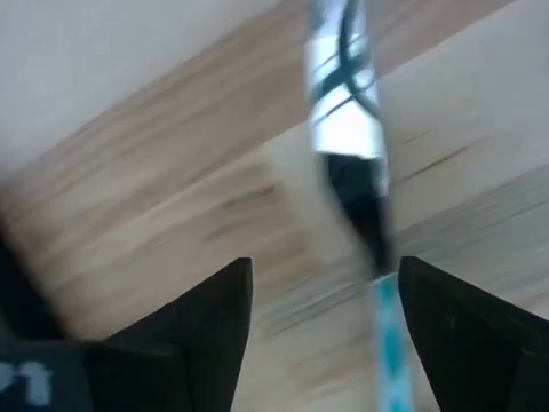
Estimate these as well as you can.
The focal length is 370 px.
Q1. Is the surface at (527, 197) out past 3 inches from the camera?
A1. yes

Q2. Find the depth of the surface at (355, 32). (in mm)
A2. 106 millimetres

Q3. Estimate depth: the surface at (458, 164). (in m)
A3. 0.107 metres

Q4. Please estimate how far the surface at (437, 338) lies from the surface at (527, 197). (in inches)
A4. 2.1 inches

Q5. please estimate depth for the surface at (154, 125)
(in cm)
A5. 12.6 centimetres

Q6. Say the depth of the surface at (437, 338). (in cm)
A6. 8.0 centimetres

